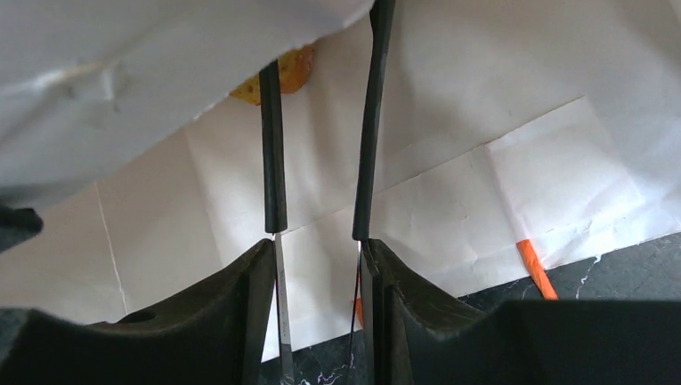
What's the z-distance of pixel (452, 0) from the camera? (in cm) 16.1 cm.
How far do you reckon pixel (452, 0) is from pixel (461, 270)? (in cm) 11.2 cm.
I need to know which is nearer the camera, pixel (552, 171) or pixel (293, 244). Pixel (552, 171).
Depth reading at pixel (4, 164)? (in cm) 5.2 cm.
